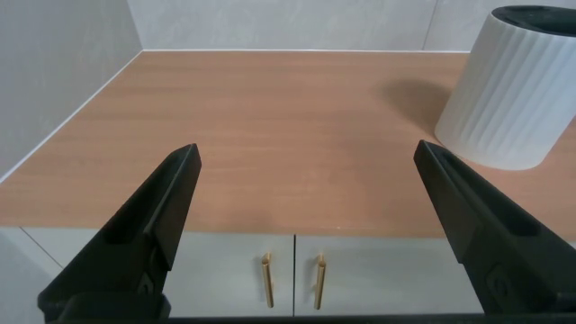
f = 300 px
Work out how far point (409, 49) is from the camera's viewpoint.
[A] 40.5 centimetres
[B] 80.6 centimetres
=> [B]
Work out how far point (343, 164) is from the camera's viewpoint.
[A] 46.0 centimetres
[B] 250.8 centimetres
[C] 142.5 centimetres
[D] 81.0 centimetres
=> [A]
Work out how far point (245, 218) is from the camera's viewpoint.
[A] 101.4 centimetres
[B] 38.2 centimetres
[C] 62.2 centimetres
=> [B]
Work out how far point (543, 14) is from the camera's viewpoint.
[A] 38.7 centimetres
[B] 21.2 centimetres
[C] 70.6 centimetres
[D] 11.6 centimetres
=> [A]
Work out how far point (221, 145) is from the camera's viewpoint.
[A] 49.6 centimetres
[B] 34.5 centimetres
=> [A]
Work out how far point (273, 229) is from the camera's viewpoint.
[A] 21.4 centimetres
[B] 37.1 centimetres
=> [B]
